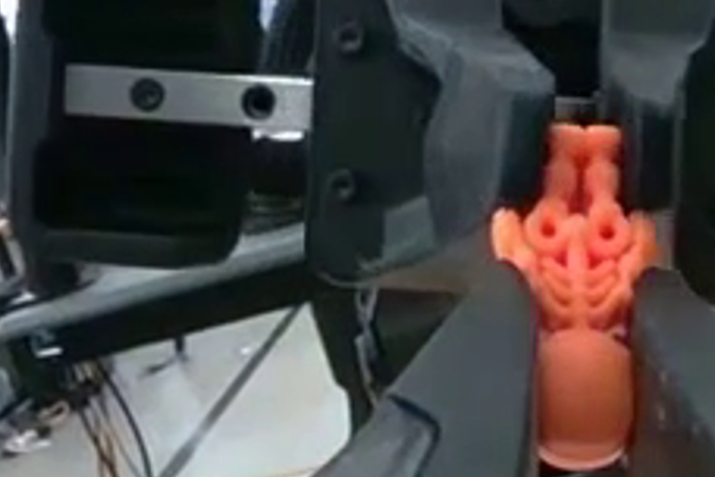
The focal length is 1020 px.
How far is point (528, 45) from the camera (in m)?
0.187
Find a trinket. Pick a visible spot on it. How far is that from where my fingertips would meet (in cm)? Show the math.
Where the fingertips would meet: at (583, 319), depth ~ 11.0 cm
Trinket: at (572, 305), depth ~ 9.9 cm
Ahead = object depth - fingertip depth = 9.9 - 11.0 = -1.1 cm
Right of the fingertips ~ -0.2 cm
Down from the fingertips ~ -0.3 cm
Straight-line distance = sqrt(ahead**2 + right**2 + down**2) = sqrt((-1.1)**2 + (-0.2)**2 + (-0.3)**2) = 1.2 cm
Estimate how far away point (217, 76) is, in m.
0.184
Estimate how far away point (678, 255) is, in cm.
16.7
